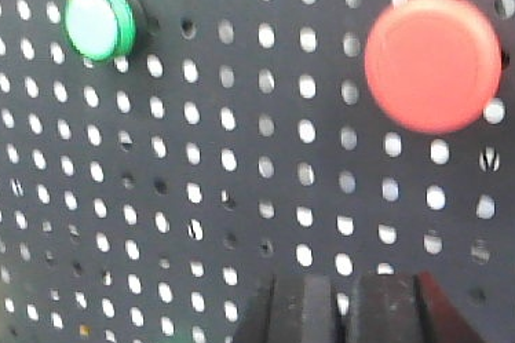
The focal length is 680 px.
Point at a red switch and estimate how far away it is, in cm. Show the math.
Position in the image: (433, 53)
Endpoints: (365, 61), (500, 61)
Apparent size = 500 - 365 = 135 px
Physical size ≈ 3.9 cm
Depth = focal length × physical size / apparent size = 680 × 3.9 / 135 = 19.6 cm
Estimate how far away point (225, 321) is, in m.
0.276
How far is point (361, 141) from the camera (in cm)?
23.3
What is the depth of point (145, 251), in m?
0.284
